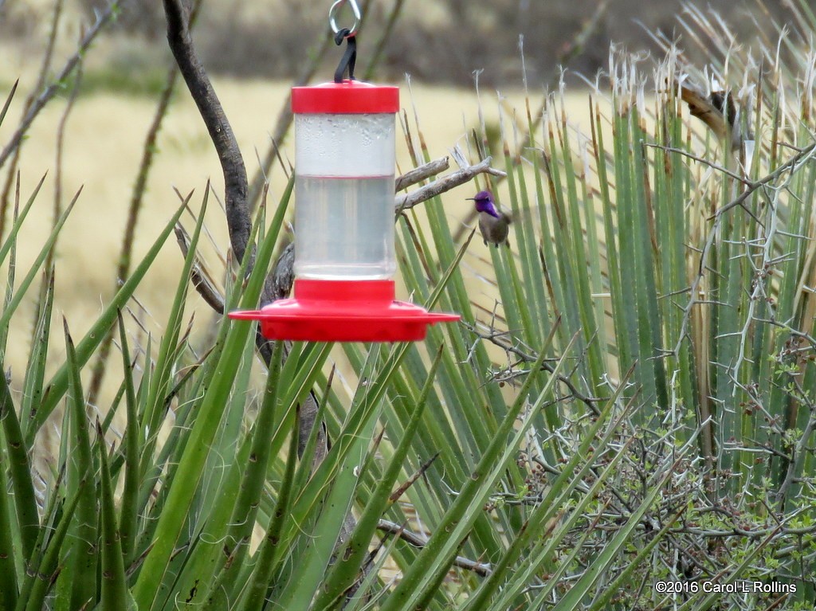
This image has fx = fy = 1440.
> depth of the hummingbird @ (491, 219)
(Unit: feet)
That's 5.0 ft.
> Could you tell me how long the clear plastic reservoir @ (343, 196) is in the real world? (Unit: feet)
I'd say 0.4 ft.
> Planning a pinch grasp: is the hummingbird @ (491, 219) narrower than the 0.2 ft finger gap?
yes
> Check whether the clear plastic reservoir @ (343, 196) measures more than 0.5 ft from side to side.
no
